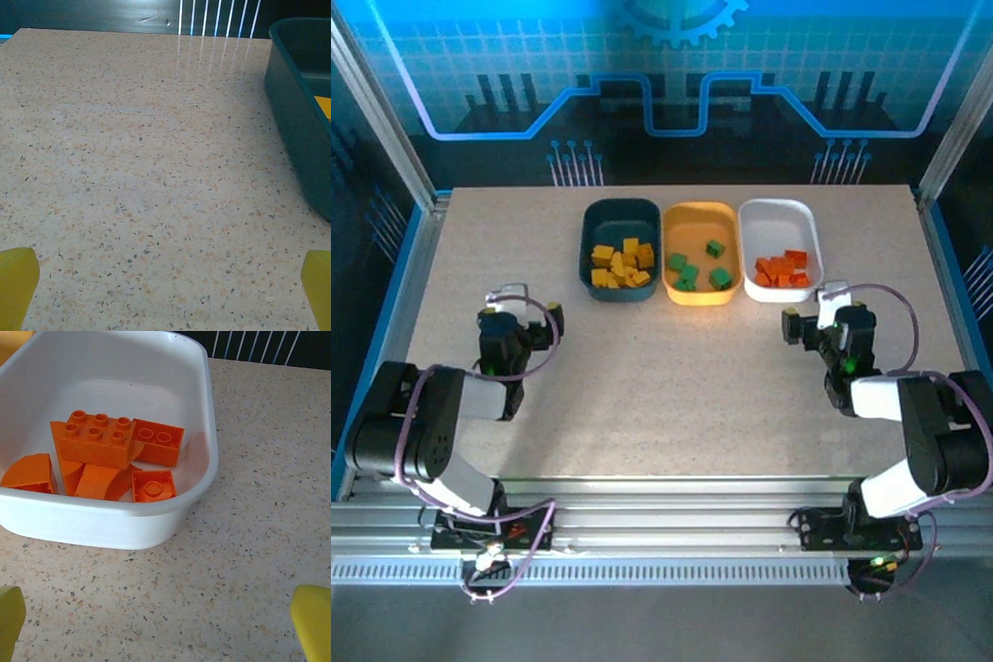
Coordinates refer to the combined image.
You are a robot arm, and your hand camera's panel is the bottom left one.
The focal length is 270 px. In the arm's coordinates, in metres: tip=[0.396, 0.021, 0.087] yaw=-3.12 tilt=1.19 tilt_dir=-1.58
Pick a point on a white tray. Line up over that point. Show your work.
White tray: at (90, 523)
Going straight down, the gripper lands at: (146, 652)
Offset right in the image ~ -0.034 m
Offset up in the image ~ 0.051 m
Image right, in the arm's axes = (cos(yaw), sin(yaw)) = (cos(-3.12), sin(-3.12)) = (-1.000, -0.022)
Image up, in the arm's axes = (-sin(yaw), cos(yaw)) = (0.022, -1.000)
Move = offset right * image right + offset up * image up = -0.034 * (-1.000, -0.022) + 0.051 * (0.022, -1.000) = (0.035, -0.050) m
Target = tip + move = (0.396, 0.021) + (0.035, -0.050) = (0.431, -0.029) m
Distance to move = sqrt(0.035**2 + (-0.050)**2) = 0.061 m
Lined up to begin with (within 0.02 m)? 0.061 >= 0.02, so no
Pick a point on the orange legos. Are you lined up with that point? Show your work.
Orange legos: at (94, 441)
Going straight down, the gripper lands at: (146, 652)
Offset right in the image ~ -0.039 m
Offset up in the image ~ 0.113 m
Image right, in the arm's axes = (cos(yaw), sin(yaw)) = (cos(-3.12), sin(-3.12)) = (-1.000, -0.022)
Image up, in the arm's axes = (-sin(yaw), cos(yaw)) = (0.022, -1.000)
Move = offset right * image right + offset up * image up = -0.039 * (-1.000, -0.022) + 0.113 * (0.022, -1.000) = (0.041, -0.112) m
Target = tip + move = (0.396, 0.021) + (0.041, -0.112) = (0.437, -0.091) m
Distance to move = sqrt(0.041**2 + (-0.112)**2) = 0.119 m
Lined up (within 0.02 m)? 0.119 >= 0.02, so no
